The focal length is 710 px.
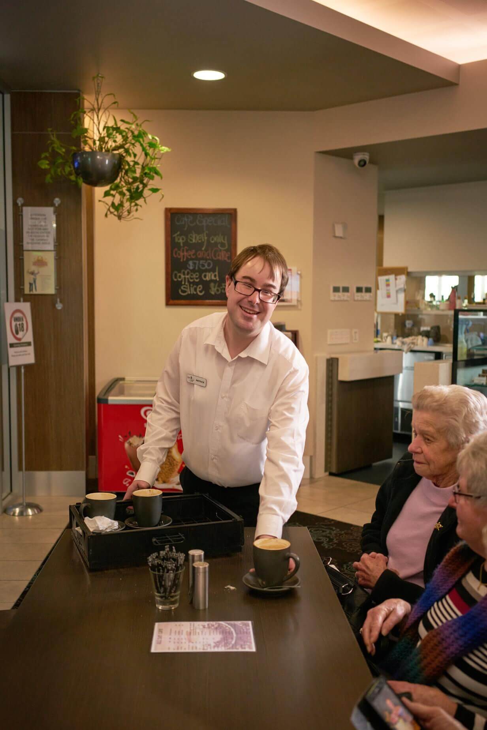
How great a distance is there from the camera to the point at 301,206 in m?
5.71

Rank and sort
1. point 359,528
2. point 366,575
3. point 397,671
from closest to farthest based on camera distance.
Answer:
1. point 397,671
2. point 366,575
3. point 359,528

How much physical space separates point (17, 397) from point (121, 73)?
239 centimetres

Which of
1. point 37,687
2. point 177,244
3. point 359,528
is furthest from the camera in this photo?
point 177,244

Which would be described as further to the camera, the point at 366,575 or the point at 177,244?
the point at 177,244

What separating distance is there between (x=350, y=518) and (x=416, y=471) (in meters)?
2.91

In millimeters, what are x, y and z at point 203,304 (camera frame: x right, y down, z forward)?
(-320, -484, 5660)

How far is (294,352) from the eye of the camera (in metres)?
2.33

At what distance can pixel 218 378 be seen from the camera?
2.33 meters

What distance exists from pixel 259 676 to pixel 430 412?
3.21 feet

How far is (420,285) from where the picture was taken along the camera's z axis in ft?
28.7

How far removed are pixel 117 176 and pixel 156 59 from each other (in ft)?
2.69

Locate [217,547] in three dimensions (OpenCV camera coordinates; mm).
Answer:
(-70, 495, 1935)

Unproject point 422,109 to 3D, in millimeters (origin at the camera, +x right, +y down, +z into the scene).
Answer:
(1304, -1856, 5176)

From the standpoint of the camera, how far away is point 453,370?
5.26m

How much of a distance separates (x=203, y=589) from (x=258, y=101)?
14.5 feet

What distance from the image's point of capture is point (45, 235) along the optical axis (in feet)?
17.0

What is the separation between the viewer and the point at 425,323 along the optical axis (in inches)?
336

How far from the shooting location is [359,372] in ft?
19.8

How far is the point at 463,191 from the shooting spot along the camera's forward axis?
8039mm

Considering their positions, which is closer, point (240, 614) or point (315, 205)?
point (240, 614)

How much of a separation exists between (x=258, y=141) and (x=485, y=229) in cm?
338
